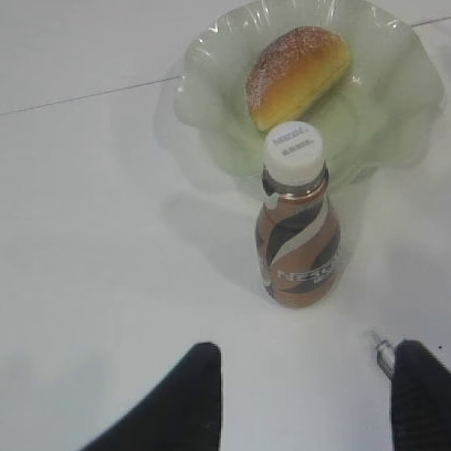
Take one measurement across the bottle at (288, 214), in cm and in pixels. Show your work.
True size: about 4.5 cm
Endpoints: (260, 214), (334, 214)
Size in the image = 334 - 260 = 74 px
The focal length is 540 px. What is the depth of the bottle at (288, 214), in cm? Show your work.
Distance from the camera = focal length * true size / size in the image = 540 * 4.5 / 74 = 32.8 cm
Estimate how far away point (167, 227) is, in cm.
44.8
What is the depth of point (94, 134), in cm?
49.7
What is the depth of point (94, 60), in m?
0.54
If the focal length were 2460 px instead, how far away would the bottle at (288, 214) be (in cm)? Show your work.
Distance from the camera = focal length * true size / size in the image = 2460 * 4.5 / 74 = 149.6 cm
